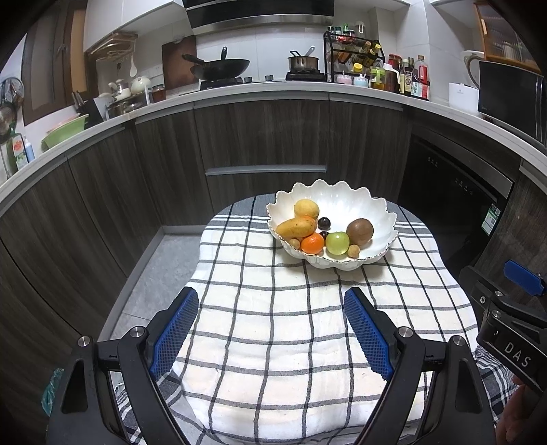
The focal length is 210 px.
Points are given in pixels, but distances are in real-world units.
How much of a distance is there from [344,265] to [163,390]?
345 millimetres

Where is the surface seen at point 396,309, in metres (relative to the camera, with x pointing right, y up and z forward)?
(0.218, -0.134, 0.302)

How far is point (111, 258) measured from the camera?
75.2cm

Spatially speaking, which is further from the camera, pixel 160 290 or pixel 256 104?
pixel 160 290

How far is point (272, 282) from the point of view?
1.220ft

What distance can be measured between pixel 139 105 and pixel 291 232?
1399 mm

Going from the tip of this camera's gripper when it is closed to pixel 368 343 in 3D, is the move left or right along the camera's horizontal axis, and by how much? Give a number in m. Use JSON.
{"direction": "right", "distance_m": 0.044}

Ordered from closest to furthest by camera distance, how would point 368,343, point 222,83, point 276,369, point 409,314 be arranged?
1. point 368,343
2. point 276,369
3. point 409,314
4. point 222,83

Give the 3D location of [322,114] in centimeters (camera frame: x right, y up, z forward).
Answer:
(21.6, 49.6, 76.5)

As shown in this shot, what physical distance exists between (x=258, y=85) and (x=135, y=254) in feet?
3.281

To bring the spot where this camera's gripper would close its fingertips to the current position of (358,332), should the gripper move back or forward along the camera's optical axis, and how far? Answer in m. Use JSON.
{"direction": "back", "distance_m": 0.041}

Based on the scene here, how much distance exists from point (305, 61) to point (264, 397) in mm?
1229

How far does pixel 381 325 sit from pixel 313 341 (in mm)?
236

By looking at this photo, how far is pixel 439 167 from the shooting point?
0.567m

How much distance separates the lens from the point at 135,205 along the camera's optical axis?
0.930 metres

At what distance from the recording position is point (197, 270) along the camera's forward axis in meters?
0.402

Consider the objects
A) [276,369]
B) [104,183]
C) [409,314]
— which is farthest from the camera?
[104,183]

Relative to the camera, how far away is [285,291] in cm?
35.5

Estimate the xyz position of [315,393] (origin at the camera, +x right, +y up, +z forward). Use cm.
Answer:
(5.8, -21.0, 21.3)

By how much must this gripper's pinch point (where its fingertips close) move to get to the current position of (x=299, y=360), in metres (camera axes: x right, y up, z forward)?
(0.040, -0.145, 0.123)

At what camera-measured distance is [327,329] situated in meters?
0.291

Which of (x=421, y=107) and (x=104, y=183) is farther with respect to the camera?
(x=104, y=183)

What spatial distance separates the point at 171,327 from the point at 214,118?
0.924 meters

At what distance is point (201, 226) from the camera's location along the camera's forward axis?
1.186m

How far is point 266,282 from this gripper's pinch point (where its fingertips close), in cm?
25.0

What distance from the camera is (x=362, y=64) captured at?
865mm

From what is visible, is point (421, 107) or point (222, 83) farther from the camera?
point (222, 83)
